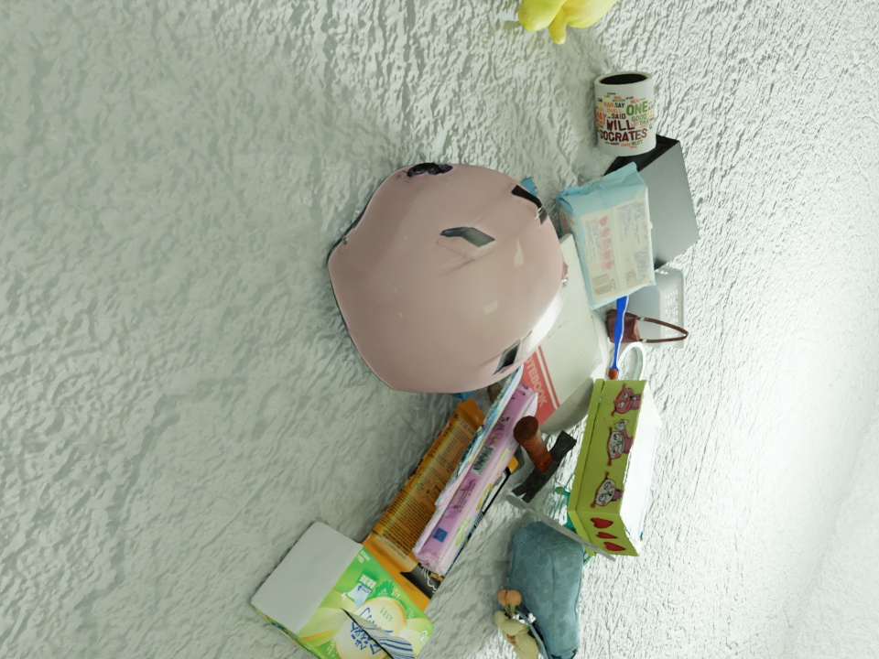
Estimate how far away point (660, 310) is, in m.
1.248
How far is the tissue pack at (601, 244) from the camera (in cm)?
109.3
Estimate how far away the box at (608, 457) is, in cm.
114.8
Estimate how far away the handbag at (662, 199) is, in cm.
118.4
